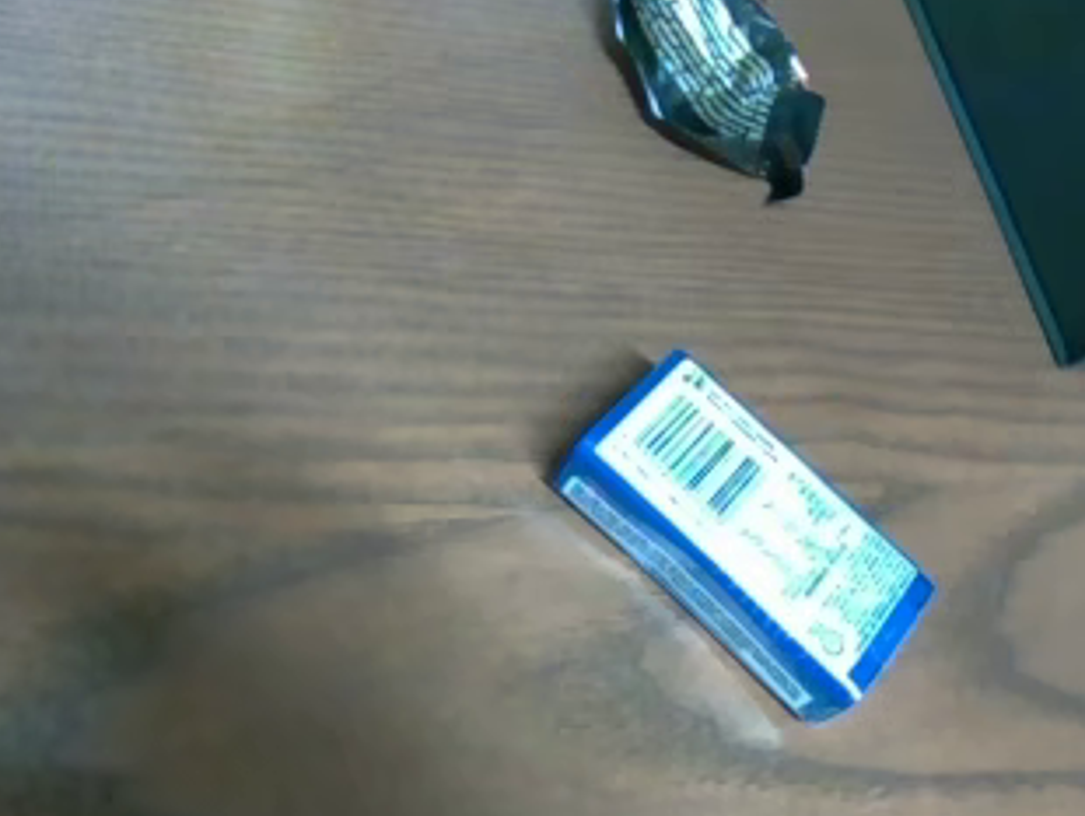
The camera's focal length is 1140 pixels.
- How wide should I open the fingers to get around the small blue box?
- 3.9 cm
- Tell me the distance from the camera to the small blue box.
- 23.0 cm
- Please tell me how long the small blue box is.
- 7.5 cm
